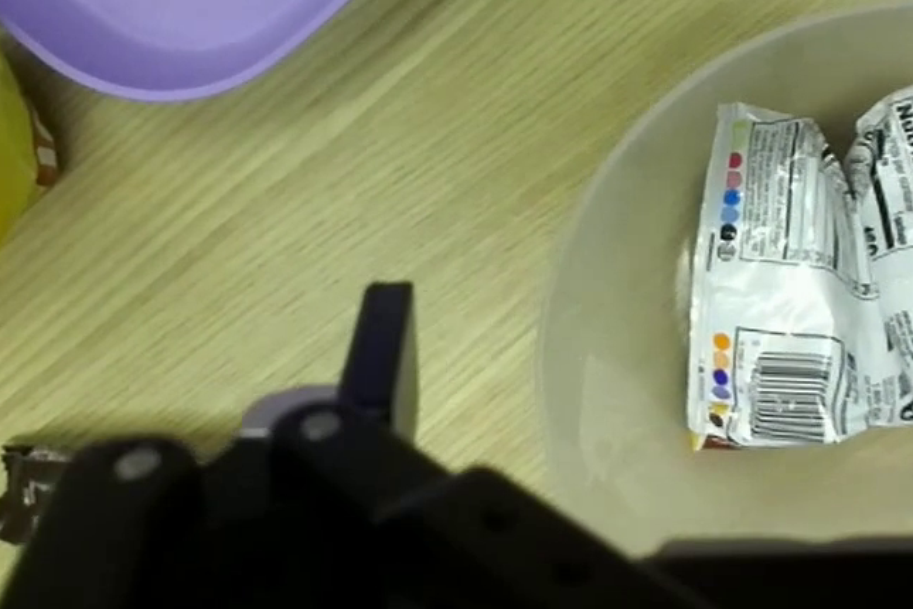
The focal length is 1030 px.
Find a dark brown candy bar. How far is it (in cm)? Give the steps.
Location: (21, 465)
Edge pixels: (10, 543), (39, 445)
Size in the image = sqrt((39 - 10)**2 + (543 - 445)**2) = 102 px
Actual size ~ 3.6 cm
Depth = focal length * actual size / size in the image = 1030 * 3.6 / 102 = 36.4 cm
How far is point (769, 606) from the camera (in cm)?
8.7
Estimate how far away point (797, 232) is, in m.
0.328
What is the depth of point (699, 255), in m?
0.339
